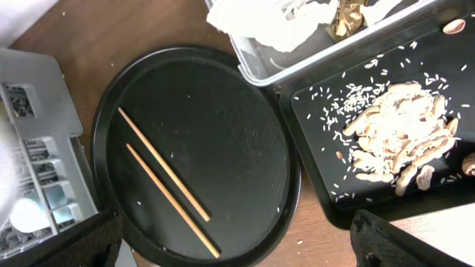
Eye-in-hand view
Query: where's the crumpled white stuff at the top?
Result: it's in the grey bin, next to something shiny and gold.
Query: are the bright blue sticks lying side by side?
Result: they're light brown, not blue
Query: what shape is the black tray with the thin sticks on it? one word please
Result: round
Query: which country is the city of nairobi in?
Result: nairobi is in kenya.
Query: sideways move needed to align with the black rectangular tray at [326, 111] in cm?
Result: 11.5 centimetres right
